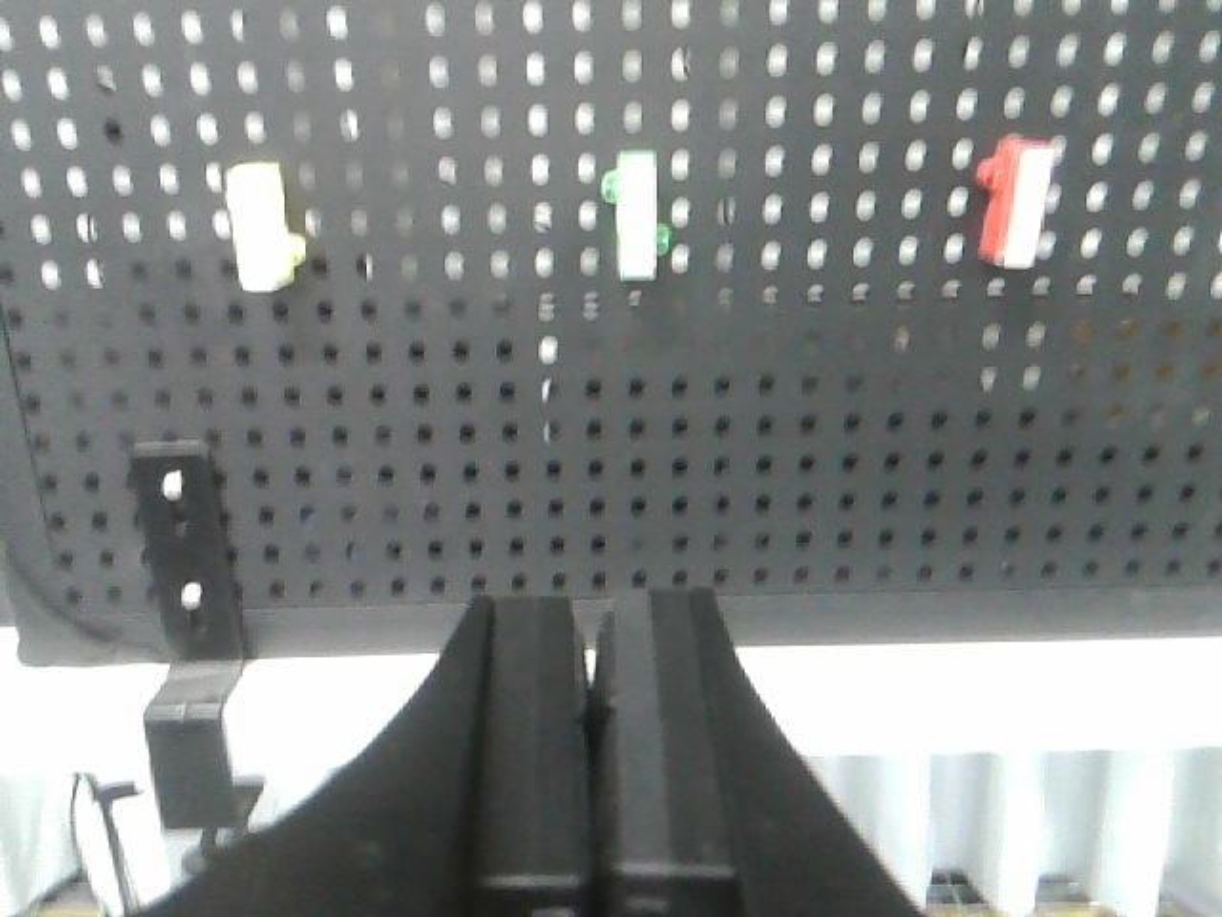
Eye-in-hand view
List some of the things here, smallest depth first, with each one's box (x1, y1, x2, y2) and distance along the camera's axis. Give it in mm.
1. red clip: [976, 136, 1054, 267], 307 mm
2. yellow clip: [225, 162, 306, 292], 318 mm
3. green clip: [600, 170, 619, 204], 321 mm
4. black pegboard: [0, 0, 1222, 621], 336 mm
5. black metal bracket: [132, 441, 262, 842], 356 mm

